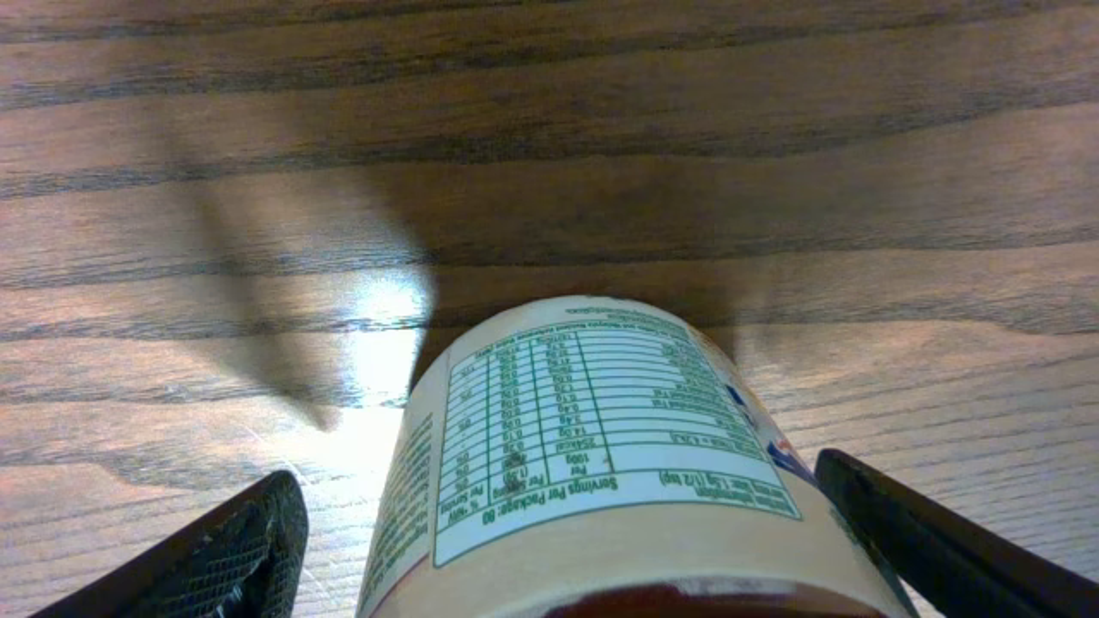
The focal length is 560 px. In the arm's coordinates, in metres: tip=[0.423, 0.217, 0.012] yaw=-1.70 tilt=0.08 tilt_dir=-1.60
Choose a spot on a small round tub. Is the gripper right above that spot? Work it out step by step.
Small round tub: at (584, 428)
Where the gripper would land: (536, 434)
Error right in the picture ≈ 0.004 m
Error up in the picture ≈ 0.029 m
Picture right, in the arm's axes = (cos(yaw), sin(yaw)) = (cos(-1.70), sin(-1.70)) = (-0.129, -0.992)
Picture up, in the arm's axes = (-sin(yaw), cos(yaw)) = (0.992, -0.129)
Move = error right × picture right + error up × picture up = 0.004 × (-0.129, -0.992) + 0.029 × (0.992, -0.129) = (0.028, -0.008) m
Goal = tip + move = (0.423, 0.217) + (0.028, -0.008) = (0.451, 0.209) m
Length of the move = √(0.028² + (-0.008)²) = 0.029 m
Lined up (within 0.02 m)? 0.029 ≥ 0.02, so no
